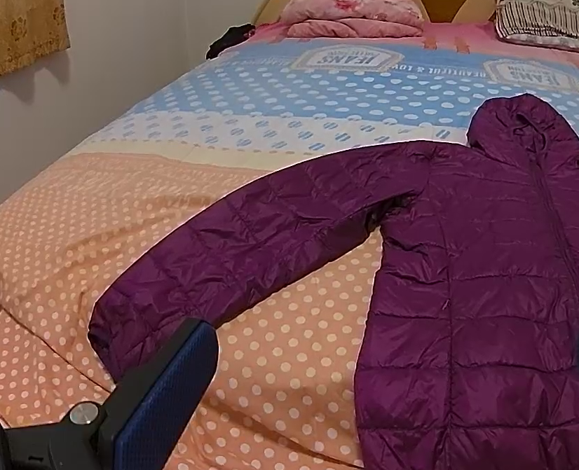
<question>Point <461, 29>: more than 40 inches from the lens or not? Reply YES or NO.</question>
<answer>YES.</answer>
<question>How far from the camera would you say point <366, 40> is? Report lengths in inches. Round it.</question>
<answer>Roughly 58 inches from the viewpoint.</answer>
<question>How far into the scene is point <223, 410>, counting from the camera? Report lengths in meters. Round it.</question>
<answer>Roughly 0.38 meters.</answer>
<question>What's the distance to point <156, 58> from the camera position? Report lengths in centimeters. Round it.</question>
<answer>It's 224 centimeters away.</answer>
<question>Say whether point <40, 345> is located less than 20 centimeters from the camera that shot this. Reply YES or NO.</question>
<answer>NO.</answer>
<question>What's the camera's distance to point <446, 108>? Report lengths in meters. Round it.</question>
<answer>About 0.88 meters from the camera.</answer>
